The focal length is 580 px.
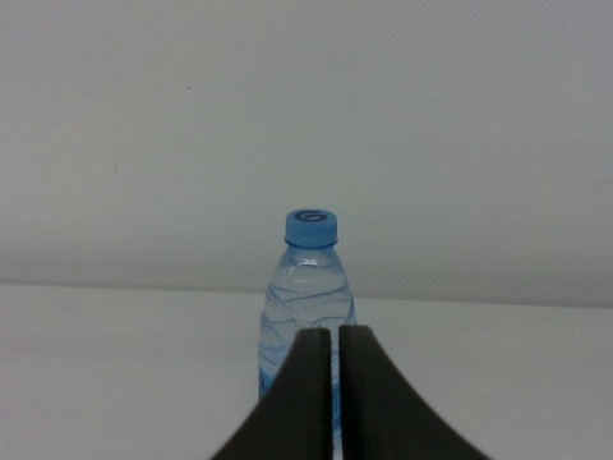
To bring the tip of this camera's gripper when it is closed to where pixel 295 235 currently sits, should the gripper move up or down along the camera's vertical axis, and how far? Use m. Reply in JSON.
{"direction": "up", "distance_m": 0.029}

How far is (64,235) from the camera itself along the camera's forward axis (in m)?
0.649

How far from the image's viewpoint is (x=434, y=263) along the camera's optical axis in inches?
25.23

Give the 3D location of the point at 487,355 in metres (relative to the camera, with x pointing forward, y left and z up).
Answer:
(0.505, -0.158, -0.110)

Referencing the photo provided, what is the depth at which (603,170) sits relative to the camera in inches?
23.48

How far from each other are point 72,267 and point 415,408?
646 mm

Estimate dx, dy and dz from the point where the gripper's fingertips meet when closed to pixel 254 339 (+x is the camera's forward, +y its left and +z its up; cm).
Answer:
(41.0, 5.5, -6.7)

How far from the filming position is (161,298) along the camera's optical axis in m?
0.597

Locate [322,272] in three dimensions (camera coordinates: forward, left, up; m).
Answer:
(0.339, -0.009, -0.025)

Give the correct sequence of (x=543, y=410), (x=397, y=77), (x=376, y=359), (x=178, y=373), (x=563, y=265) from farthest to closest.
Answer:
(x=563, y=265) > (x=397, y=77) > (x=178, y=373) > (x=543, y=410) > (x=376, y=359)

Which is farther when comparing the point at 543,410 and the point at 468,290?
the point at 468,290

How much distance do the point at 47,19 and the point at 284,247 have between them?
0.327 metres

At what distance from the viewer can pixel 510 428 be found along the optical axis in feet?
1.363

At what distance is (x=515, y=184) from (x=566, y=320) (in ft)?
0.478

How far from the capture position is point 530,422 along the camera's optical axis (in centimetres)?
42.3

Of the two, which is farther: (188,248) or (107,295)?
(188,248)

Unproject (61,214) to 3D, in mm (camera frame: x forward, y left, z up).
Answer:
(640, 270, 18)

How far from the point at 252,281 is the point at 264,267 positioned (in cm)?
2.3

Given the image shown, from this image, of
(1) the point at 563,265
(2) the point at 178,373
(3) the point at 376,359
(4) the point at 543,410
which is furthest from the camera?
(1) the point at 563,265

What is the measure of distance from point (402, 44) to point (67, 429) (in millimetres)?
439

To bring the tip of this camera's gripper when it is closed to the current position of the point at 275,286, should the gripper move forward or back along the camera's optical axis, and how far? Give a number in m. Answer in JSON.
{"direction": "forward", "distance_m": 0.231}

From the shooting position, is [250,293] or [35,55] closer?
[35,55]

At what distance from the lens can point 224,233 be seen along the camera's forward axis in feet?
2.096

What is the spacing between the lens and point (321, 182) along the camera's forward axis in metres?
0.612

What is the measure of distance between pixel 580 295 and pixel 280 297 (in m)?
0.443

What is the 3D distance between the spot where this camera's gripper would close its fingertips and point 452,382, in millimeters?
374

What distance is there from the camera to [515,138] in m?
0.588
